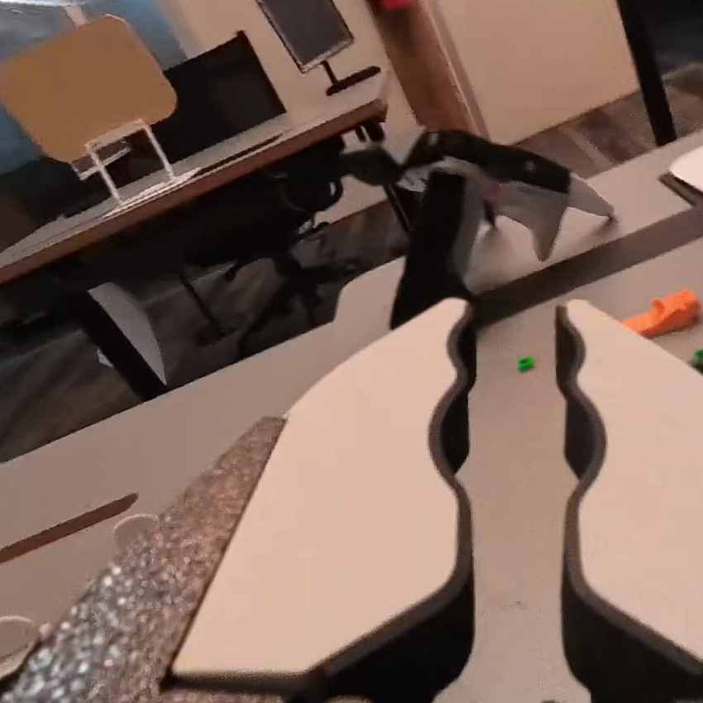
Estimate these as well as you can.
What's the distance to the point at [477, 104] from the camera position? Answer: approximately 3.657 m
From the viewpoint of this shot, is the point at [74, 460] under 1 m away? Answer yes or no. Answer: yes
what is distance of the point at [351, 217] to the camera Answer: approximately 3.963 m
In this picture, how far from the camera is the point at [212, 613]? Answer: approximately 0.074 m
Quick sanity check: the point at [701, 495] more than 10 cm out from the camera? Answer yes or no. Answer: no
